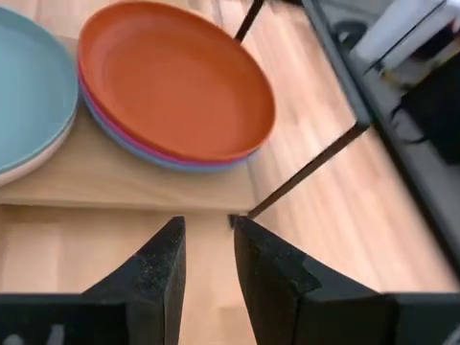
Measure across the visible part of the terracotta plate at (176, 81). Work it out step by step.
Actual size ≈ 19.2 cm
Edge pixels: (80, 35), (271, 130)
Size in the image = √((271 - 80)² + (130 - 35)²) = 213 px
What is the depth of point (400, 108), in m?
2.183
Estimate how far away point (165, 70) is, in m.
0.322
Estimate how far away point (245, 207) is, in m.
0.294
